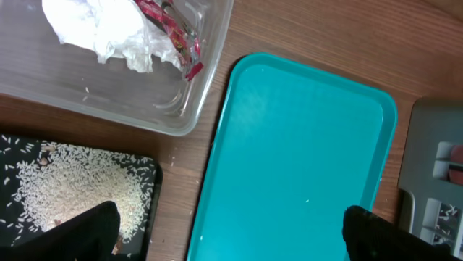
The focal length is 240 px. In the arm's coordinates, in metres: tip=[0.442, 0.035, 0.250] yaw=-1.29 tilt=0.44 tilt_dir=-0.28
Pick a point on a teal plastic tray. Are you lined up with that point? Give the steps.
Teal plastic tray: pixel (304, 134)
Going straight down, the gripper lands at: (188, 138)
Error right in the image ≈ 0.186 m
Error up in the image ≈ 0.004 m
Image right, in the arm's axes = (cos(yaw), sin(yaw)) = (cos(-1.29), sin(-1.29)) = (0.277, -0.961)
Image up, in the arm's axes = (-sin(yaw), cos(yaw)) = (0.961, 0.277)
Move = error right × image right + error up × image up = 0.186 × (0.277, -0.961) + 0.004 × (0.961, 0.277) = (0.055, -0.178) m
New position = tip + move = (0.442, 0.035) + (0.055, -0.178) = (0.497, -0.143) m
Distance to move = √(0.055² + (-0.178)²) = 0.186 m
Lined up (within 0.02 m)? 0.186 ≥ 0.02, so no
